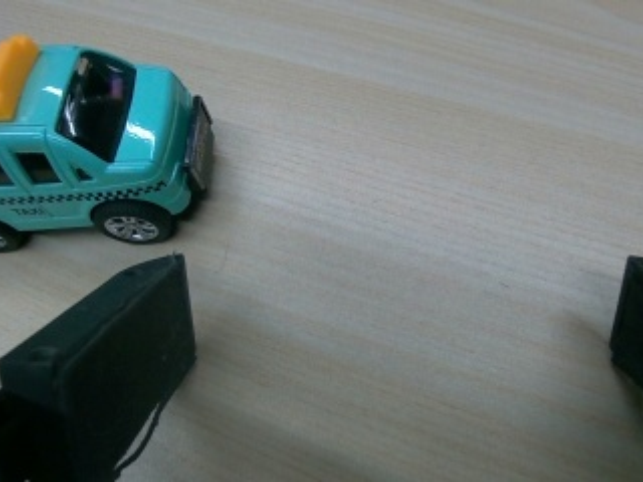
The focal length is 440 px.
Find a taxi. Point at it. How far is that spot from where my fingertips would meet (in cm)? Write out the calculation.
Where the fingertips would meet: at (395, 266), depth ≈ 11.2 cm
Taxi: at (65, 147), depth ≈ 8.4 cm
Forward = object depth - fingertip depth = 8.4 - 11.2 = -2.8 cm
Right of the fingertips ≈ -6.6 cm
Down from the fingertips ≈ -2.5 cm
Distance = √(forward² + right² + down²) = √((-2.8)² + (-6.6)² + (-2.5)²) = 7.6 cm
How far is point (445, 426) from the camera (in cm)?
8.9
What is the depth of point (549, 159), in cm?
12.0
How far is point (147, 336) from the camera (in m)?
0.07
